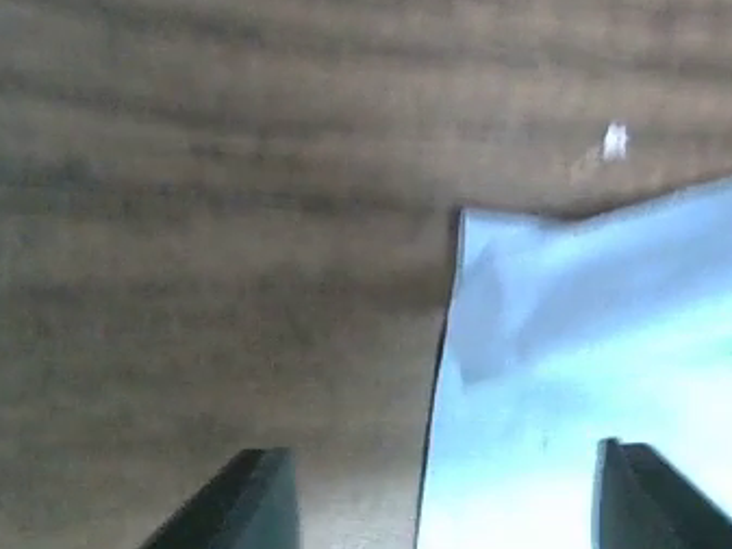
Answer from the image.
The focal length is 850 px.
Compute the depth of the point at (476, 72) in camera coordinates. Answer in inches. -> 5.0 inches
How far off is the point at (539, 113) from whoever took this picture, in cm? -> 12.9 centimeters
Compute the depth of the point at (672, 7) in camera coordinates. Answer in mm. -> 130 millimeters
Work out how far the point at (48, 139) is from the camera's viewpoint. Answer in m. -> 0.120 meters
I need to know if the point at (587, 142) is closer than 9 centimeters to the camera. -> no
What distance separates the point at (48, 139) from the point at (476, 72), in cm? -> 6.2 centimeters
